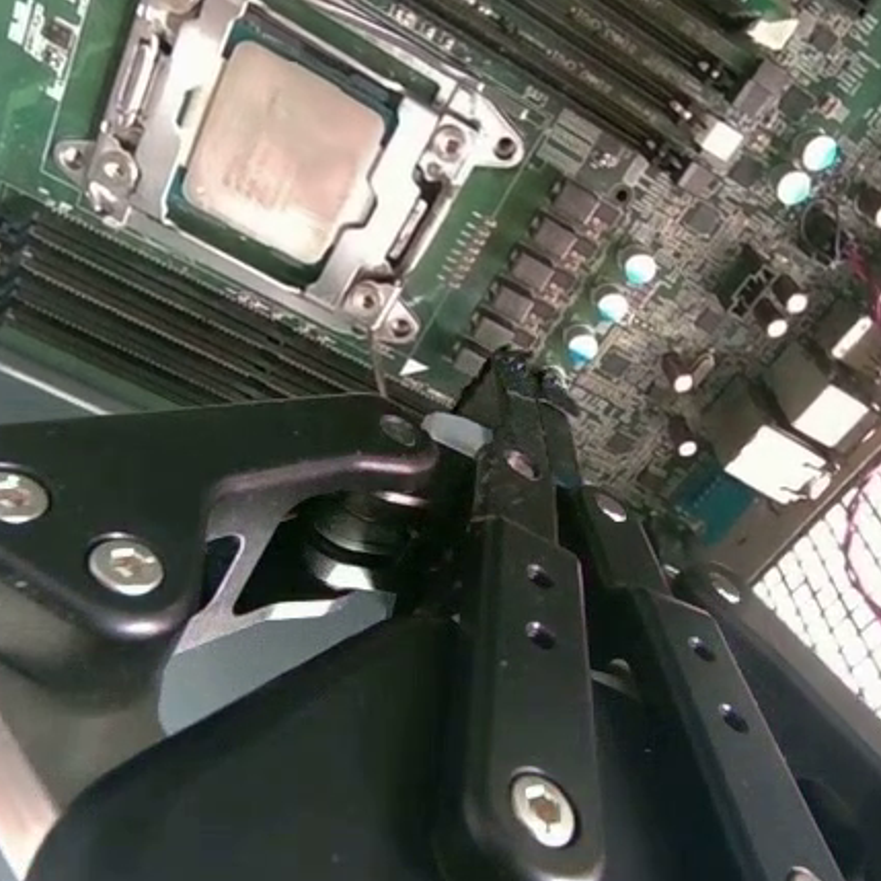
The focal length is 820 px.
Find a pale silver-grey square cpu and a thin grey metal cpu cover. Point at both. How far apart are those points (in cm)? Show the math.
Pale silver-grey square cpu: pixel (274, 144), depth: about 19.4 cm
Thin grey metal cpu cover: pixel (422, 204), depth: about 20.4 cm
Gap across the image: about 3.7 cm
Depth gap = 20.4 - 19.4 = 1.0 cm
Distance = sqrt(gap across the image^2 + depth gap^2) = sqrt(3.7^2 + 1.0^2) = 3.8 cm
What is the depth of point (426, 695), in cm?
7.7
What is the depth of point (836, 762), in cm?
9.3
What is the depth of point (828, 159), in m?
0.193
